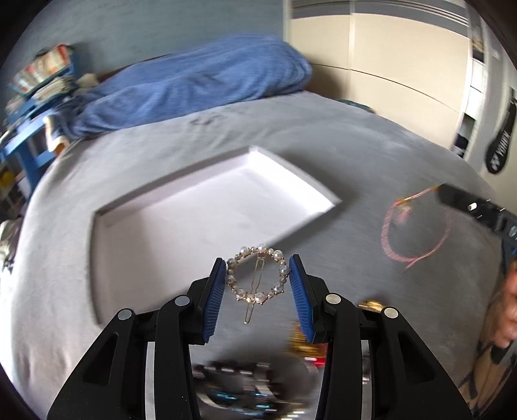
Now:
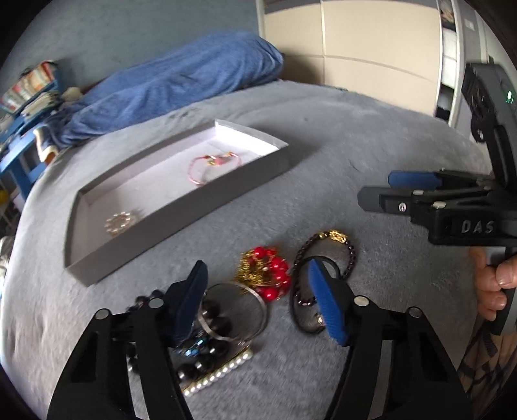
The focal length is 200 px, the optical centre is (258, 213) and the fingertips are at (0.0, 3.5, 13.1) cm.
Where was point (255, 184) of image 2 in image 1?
[302, 241]
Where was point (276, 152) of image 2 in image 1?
[328, 212]
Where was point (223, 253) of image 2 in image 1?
[275, 321]
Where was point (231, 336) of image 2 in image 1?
[287, 399]
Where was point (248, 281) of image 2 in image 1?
[300, 352]
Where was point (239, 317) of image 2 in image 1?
[292, 382]
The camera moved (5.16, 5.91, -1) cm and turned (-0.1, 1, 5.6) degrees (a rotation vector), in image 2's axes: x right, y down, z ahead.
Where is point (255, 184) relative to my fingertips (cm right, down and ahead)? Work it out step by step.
In image 1: (302, 241)
Lens distortion: small
Corrected for the turn = (302, 241) rotated by (0.1, -1, -5.6) degrees = (301, 236)
Shift in y = 236 - 184 = 52 px
Pixels from centre = 236 - 213 = 23 px
Depth = (focal length * move down - pixels from centre * move ahead) / shift = (200 * 5.91 - 23 * (-1)) / 52 = (1182 - (-23)) / 52 = 1205 / 52 = 23.2 cm
Right of the camera = (x - centre x) * depth / focal length = (255 - 258) * 23.2 / 200 = -0.3 cm
Down from the camera = (y - centre y) * depth / focal length = (184 - 213) * 23.2 / 200 = -3.4 cm
From the fingertips = (right, down, depth) - fingertips = (-0.3, -3.4, 23.2) - (0.0, 3.5, 13.1) = (-0.3, -6.9, 10.1) cm
Between the fingers? no
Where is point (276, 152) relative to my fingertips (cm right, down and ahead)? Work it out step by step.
In image 1: (328, 212)
Lens distortion: small
Corrected for the turn = (328, 212) rotated by (0.1, -1, -5.6) degrees = (324, 205)
Shift in y = 205 - 152 = 53 px
Pixels from centre = 205 - 213 = -8 px
Depth = (focal length * move down - pixels from centre * move ahead) / shift = (200 * 5.91 - (-8) * (-1)) / 53 = (1182 - 8) / 53 = 1174 / 53 = 22.2 cm
Right of the camera ~ 2.0 cm
Down from the camera ~ -7.0 cm
From the fingertips = (right, down, depth) - fingertips = (2.0, -7.0, 22.2) - (0.0, 3.5, 13.1) = (2.0, -10.5, 9.1) cm
Between the fingers? no
